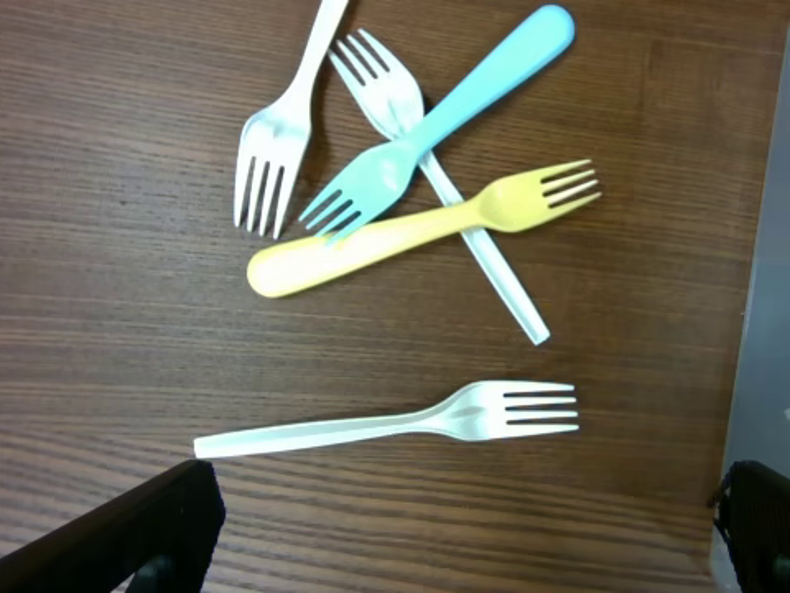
> Tell me the move, in the camera's own directions (left/right, up/down, forward/back), that brings the white fork near (473, 417) to where the pale blue utensil near (361, 195) is.
Left by 48 mm, then up by 98 mm, then back by 10 mm
> Which horizontal direction does the yellow fork near (298, 264) take toward the white fork near (473, 417) in this image, right or left?
Right
> With the yellow fork near (298, 264) as the reference, is the white fork near (473, 417) down or up on screen?
Down
